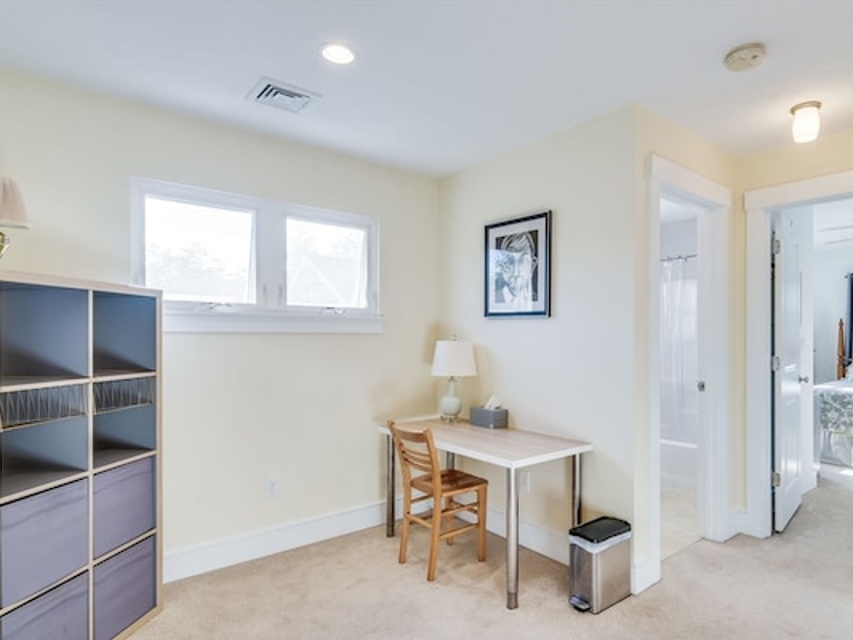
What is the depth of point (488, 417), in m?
3.082
